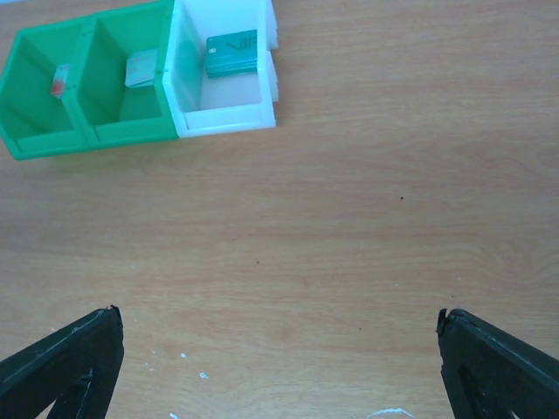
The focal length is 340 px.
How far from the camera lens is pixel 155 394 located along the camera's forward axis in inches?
13.38

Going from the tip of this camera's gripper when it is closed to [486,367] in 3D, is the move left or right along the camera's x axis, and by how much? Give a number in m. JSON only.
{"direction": "right", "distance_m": 0.044}

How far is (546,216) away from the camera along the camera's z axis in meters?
0.324

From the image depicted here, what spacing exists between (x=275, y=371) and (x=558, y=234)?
294 mm

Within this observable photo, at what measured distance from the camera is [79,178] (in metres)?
0.461

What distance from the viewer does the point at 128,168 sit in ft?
1.475

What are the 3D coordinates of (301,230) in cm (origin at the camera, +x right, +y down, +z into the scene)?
(2.7, 2.6, 36.9)

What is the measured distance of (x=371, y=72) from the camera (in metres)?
0.427

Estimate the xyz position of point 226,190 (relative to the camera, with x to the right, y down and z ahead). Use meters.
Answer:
(-0.059, -0.019, 0.406)

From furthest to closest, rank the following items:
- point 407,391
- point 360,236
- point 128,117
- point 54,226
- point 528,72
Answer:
point 128,117
point 54,226
point 528,72
point 360,236
point 407,391

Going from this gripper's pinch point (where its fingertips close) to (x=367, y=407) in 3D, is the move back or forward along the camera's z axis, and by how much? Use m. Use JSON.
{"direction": "forward", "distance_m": 0.204}

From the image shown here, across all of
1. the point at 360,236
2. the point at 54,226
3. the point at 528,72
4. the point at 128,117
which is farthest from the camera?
the point at 128,117

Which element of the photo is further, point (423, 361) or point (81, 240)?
point (81, 240)

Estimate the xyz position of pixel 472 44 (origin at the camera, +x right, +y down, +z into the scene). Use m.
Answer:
(0.238, -0.197, 0.413)

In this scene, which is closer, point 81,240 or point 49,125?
point 81,240

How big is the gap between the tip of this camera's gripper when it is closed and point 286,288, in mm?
260

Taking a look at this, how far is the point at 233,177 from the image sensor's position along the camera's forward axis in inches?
16.18

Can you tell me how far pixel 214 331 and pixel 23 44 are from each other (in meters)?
0.476

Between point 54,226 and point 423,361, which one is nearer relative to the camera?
point 423,361

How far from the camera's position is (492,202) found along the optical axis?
1.112 ft

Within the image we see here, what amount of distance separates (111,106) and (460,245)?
45.9 centimetres

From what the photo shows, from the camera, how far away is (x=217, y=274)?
1.217 feet

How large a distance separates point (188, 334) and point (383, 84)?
365 mm

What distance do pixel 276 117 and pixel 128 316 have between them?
0.948 feet

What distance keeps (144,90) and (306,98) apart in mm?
237

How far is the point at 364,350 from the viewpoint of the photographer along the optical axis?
315mm

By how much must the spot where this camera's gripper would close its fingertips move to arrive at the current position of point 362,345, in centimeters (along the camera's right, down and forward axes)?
(7.9, 9.4, 22.2)
